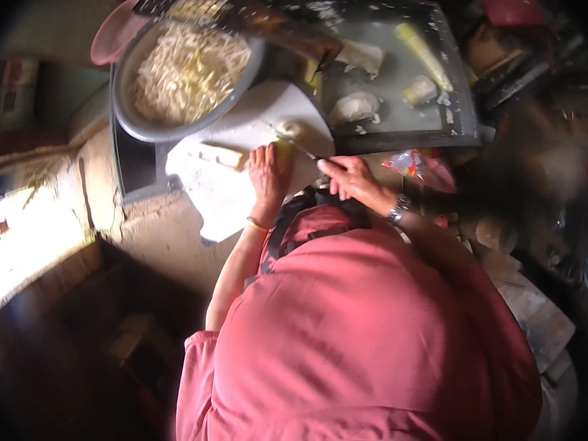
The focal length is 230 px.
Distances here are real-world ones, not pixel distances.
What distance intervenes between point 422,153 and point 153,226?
1.71m

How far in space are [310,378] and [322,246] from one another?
0.511ft

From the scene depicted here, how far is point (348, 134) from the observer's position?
530 mm

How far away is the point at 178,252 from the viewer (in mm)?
1426

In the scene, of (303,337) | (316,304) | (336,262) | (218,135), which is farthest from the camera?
(218,135)

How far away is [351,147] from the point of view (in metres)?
0.52

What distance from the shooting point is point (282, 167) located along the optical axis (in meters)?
0.45

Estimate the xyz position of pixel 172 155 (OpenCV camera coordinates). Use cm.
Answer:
(-31.6, -16.9, 50.9)

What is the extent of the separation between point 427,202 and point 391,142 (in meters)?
0.96

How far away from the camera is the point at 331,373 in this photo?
13.3 cm

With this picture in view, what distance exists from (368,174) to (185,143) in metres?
0.45

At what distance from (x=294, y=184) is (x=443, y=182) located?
796 mm

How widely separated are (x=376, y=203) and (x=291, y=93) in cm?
32.3

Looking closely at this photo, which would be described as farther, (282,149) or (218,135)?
(218,135)

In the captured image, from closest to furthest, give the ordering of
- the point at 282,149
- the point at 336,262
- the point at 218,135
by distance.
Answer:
the point at 336,262 < the point at 282,149 < the point at 218,135

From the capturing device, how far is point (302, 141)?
48.2cm

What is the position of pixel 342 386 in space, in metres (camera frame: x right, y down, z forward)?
(0.034, 0.116, 0.124)

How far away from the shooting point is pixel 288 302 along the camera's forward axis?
19.9 centimetres

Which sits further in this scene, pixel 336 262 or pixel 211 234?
pixel 211 234

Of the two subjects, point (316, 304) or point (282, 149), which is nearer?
point (316, 304)

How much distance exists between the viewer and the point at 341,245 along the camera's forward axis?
251 millimetres

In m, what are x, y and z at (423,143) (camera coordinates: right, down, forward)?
(0.334, -0.200, 0.490)

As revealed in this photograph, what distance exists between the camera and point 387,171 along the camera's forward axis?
1.20 m
